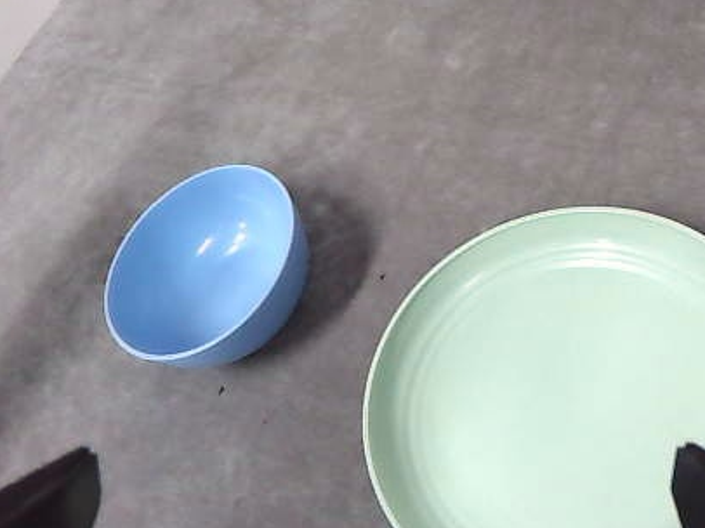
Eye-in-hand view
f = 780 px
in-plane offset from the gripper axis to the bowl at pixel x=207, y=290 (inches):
4.6 to the left, 4.7 down
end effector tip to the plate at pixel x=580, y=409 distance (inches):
10.6
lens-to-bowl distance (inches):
20.2
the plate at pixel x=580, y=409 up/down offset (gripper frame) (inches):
4.7 down
